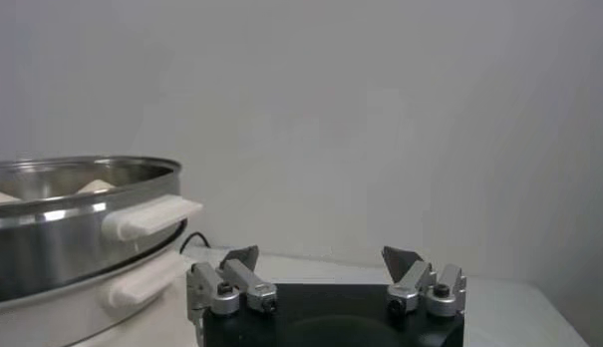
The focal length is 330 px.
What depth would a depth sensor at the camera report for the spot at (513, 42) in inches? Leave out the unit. 19.0
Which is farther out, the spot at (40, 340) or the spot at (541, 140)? spot at (541, 140)
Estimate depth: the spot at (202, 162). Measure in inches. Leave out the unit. 26.8
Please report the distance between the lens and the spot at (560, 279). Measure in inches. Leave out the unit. 20.6
